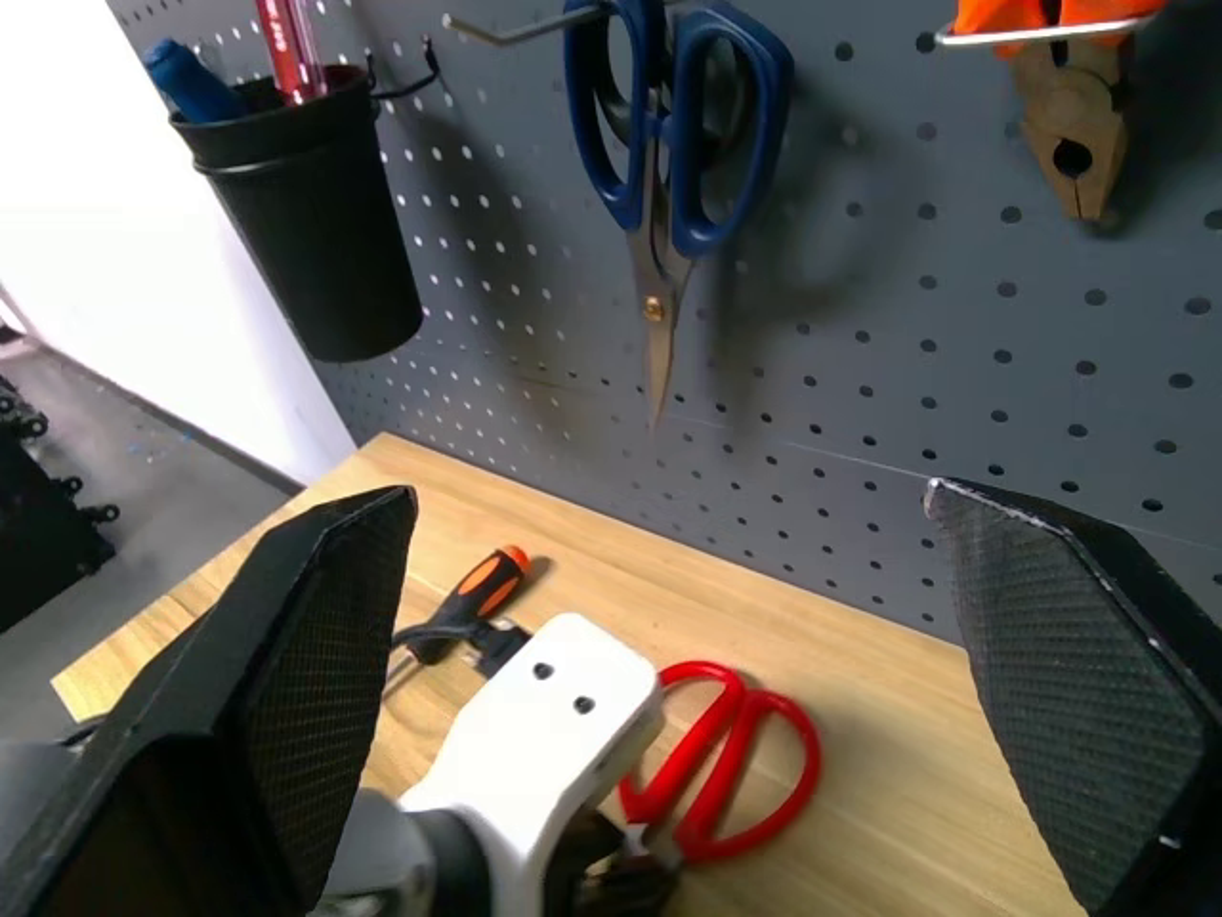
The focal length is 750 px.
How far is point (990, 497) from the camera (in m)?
0.090
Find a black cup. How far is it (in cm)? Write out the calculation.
Location: (294, 172)
Opposite edges: (263, 80), (356, 360)
Span in the image = √((356 − 263)² + (360 − 80)²) = 295 px
True span ≈ 13.4 cm
Distance = focal length × true span / span in the image = 750 × 13.4 / 295 = 34.1 cm
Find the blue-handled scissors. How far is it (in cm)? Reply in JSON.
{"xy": [659, 211], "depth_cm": 26.1}
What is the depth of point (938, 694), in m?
0.321
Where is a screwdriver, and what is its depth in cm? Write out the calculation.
Location: (499, 574)
Opposite edges: (412, 653), (527, 556)
Span in the image = √((527 − 412)² + (653 − 556)²) = 150 px
True span ≈ 8.5 cm
Distance = focal length × true span / span in the image = 750 × 8.5 / 150 = 42.5 cm
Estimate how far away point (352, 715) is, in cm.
8.0
